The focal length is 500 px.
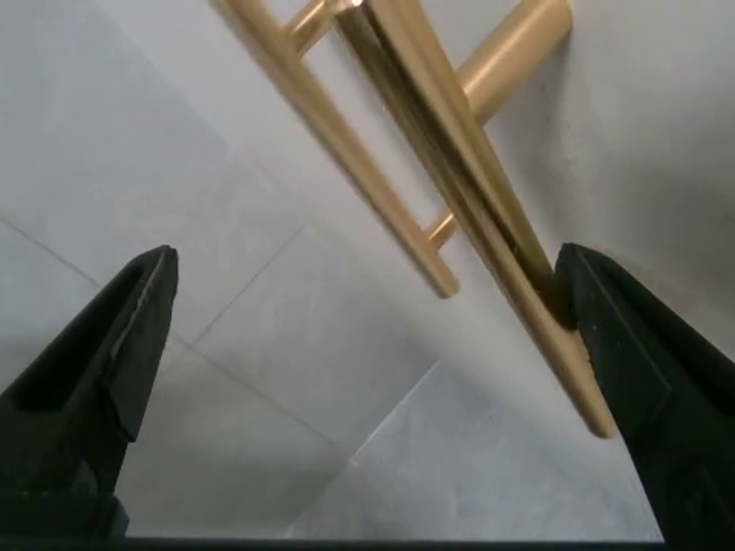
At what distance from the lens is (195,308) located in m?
0.603

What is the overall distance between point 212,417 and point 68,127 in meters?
0.409

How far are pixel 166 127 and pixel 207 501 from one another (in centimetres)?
54.7

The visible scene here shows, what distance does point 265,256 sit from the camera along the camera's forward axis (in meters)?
0.619

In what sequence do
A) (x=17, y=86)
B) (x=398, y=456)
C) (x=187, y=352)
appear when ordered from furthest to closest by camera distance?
1. (x=398, y=456)
2. (x=187, y=352)
3. (x=17, y=86)

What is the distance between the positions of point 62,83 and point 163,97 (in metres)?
0.090

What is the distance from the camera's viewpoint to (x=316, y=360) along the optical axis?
731 mm

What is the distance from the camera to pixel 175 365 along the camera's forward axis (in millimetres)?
623

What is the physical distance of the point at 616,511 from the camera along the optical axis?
2.058 ft

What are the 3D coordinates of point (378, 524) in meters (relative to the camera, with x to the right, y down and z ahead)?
(0.017, 0.380, 0.770)

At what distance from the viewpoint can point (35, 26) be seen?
0.416m

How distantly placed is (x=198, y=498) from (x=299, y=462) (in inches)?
6.36

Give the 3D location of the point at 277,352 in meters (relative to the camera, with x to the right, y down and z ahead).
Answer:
(-0.124, 0.107, 0.692)

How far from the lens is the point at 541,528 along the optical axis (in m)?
0.654

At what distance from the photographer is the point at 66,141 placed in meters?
0.464

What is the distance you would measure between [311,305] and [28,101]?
15.55 inches

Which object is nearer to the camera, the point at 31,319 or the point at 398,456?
the point at 31,319

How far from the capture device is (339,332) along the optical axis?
0.731m

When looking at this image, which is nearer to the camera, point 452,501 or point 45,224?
point 45,224

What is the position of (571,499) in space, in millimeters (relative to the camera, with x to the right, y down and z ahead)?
(258, 284, 654)

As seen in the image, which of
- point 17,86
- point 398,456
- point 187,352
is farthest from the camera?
point 398,456

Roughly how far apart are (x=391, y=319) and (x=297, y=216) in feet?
0.798

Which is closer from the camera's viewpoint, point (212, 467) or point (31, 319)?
point (31, 319)
